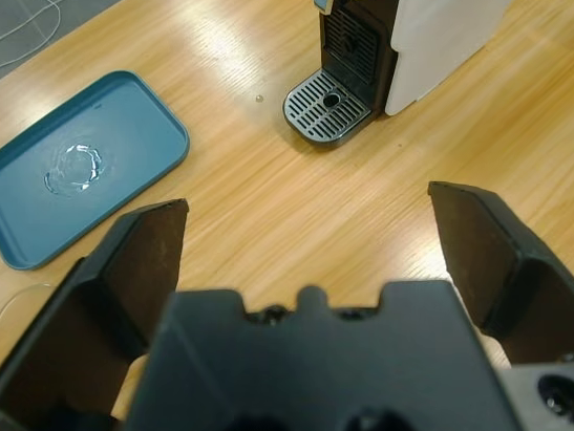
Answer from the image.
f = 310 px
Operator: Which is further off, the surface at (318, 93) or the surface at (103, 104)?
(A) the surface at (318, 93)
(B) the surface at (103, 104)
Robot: B
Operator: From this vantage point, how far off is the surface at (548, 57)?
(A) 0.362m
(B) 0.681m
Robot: A
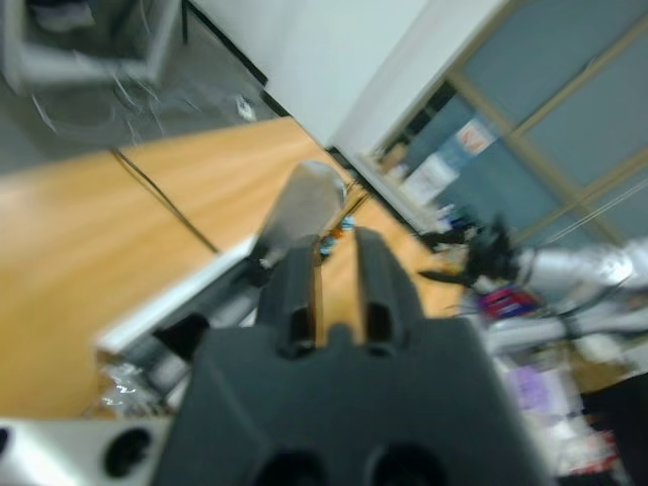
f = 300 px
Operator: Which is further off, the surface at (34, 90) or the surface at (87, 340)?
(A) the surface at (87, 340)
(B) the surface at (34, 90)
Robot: B
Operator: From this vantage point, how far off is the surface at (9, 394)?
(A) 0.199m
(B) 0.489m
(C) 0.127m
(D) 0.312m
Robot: D
